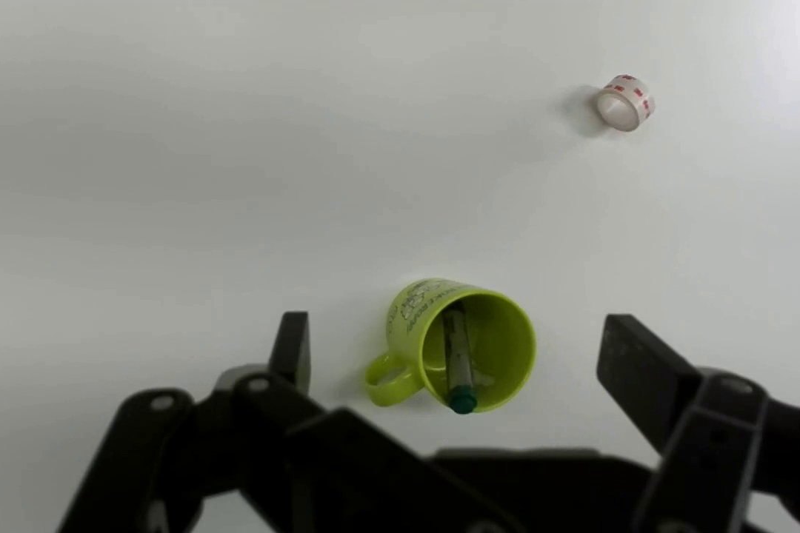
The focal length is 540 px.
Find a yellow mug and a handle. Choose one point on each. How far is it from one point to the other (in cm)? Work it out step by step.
Yellow mug: pixel (407, 371), depth ≈ 37.8 cm
Handle: pixel (387, 393), depth ≈ 37.8 cm
Gap across the image ≈ 2.1 cm
Depth gap = 37.8 - 37.8 = 0.0 cm
Straight-line distance = √(gap across the image² + depth gap²) = √(2.1² + 0.0²) = 2.1 cm
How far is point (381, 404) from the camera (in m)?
0.383
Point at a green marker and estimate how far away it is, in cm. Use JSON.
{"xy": [460, 397], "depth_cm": 35.4}
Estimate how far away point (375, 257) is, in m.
0.448
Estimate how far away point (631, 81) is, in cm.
43.4
